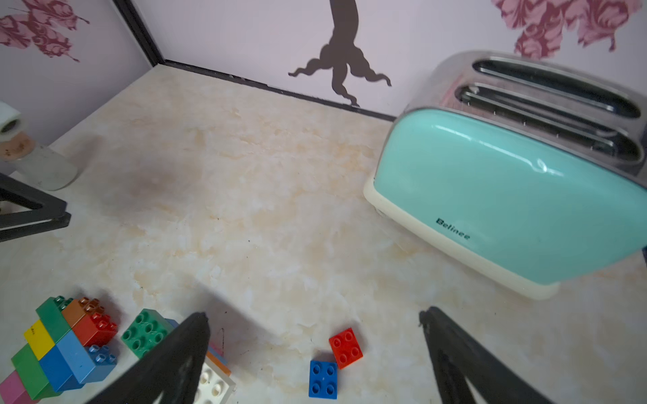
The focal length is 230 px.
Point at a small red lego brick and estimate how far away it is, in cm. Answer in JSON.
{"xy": [344, 345], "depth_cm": 28.6}
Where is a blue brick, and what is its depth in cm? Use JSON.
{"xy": [322, 369], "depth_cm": 27.2}
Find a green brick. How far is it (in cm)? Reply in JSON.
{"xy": [149, 329], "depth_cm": 25.0}
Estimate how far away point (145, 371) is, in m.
0.065
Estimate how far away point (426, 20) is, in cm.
39.7
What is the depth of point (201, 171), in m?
0.479
